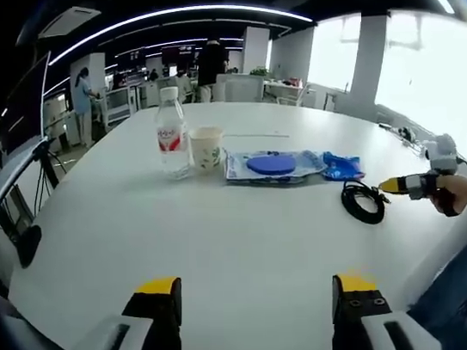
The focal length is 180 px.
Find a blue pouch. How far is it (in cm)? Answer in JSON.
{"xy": [342, 164], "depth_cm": 42.6}
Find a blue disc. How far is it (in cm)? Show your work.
Pixel: (271, 164)
Edge pixels: (247, 164), (295, 164)
Size in the image = 295 - 247 = 48 px
Physical size ≈ 10.4 cm
Depth = focal length * physical size / size in the image = 180 * 10.4 / 48 = 39.0 cm
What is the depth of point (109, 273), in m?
0.17
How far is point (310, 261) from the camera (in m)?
0.22
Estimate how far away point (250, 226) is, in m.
0.26
